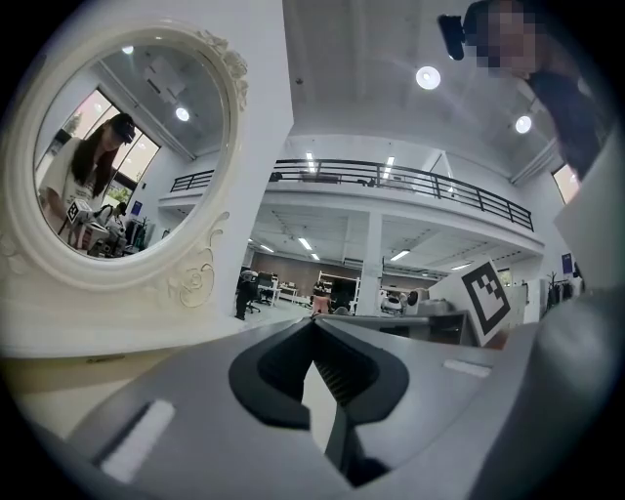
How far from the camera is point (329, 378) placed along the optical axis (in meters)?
0.083

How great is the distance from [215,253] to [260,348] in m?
0.464

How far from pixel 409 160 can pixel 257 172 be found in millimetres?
5200

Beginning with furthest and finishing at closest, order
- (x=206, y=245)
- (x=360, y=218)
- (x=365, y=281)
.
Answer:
(x=360, y=218)
(x=365, y=281)
(x=206, y=245)

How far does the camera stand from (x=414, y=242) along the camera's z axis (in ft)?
11.954

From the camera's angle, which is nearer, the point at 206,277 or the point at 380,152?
the point at 206,277

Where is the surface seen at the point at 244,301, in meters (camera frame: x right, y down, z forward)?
(-1.759, 1.395, 3.546)

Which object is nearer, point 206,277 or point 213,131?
point 206,277

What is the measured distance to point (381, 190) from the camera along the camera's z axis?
2466 mm

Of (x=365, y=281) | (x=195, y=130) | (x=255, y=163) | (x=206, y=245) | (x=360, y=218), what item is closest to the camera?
(x=206, y=245)

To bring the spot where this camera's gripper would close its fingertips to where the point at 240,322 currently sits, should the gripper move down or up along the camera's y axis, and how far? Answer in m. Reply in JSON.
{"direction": "down", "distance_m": 0.167}

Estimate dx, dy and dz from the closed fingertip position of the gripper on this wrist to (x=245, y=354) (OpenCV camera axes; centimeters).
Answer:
(-3.9, -0.3, -5.2)

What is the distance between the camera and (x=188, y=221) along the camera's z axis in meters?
0.325

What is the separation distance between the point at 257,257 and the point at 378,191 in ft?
14.876

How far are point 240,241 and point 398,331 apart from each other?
0.614 metres

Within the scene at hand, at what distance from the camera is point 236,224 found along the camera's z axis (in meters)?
0.529

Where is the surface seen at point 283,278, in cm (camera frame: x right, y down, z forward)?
(-106.4, 116.3, 545.6)

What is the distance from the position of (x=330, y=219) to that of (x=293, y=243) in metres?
1.926

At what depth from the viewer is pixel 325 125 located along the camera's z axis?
322.2cm

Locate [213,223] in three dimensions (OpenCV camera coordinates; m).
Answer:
(-0.290, -0.074, 0.384)

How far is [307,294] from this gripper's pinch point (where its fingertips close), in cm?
550.2

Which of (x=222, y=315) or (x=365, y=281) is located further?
(x=365, y=281)

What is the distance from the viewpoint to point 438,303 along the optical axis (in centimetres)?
10.3

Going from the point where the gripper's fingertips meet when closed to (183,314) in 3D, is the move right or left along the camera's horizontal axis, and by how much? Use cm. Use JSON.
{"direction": "left", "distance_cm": 35.9}

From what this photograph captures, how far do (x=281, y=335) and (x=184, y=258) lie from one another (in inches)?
15.26

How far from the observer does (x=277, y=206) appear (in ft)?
10.039

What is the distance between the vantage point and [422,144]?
2.854m
